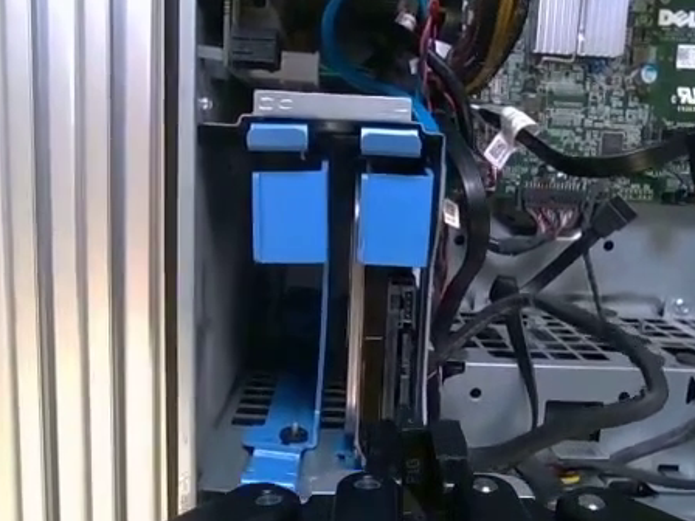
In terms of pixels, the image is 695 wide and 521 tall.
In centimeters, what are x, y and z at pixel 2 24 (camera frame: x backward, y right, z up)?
(-31.2, -17.6, 12.1)

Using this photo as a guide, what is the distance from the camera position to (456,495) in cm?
11.8

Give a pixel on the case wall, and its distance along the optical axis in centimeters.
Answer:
[182,278], 16.3 centimeters

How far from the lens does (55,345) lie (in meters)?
0.336

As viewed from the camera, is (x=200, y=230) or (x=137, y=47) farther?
(x=137, y=47)

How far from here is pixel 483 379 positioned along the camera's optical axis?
24.2cm

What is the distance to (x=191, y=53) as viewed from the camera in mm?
154

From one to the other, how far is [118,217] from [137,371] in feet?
0.278

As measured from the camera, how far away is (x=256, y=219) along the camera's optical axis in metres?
0.173

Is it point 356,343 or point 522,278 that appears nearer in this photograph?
point 356,343

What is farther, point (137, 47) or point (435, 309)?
point (137, 47)

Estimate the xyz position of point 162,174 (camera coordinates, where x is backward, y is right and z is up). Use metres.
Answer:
(-0.326, -0.098, 0.046)

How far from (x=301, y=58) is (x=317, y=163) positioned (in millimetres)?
62

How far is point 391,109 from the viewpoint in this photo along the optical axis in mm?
171

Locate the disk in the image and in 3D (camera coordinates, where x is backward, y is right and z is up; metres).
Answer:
(383, 340), at (-0.185, 0.011, -0.024)

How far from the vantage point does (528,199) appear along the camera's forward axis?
1.000 feet

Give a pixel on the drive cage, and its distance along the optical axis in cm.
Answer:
(331, 107), 17.0 cm

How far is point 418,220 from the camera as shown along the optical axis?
6.88 inches

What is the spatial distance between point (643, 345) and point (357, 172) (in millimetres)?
163
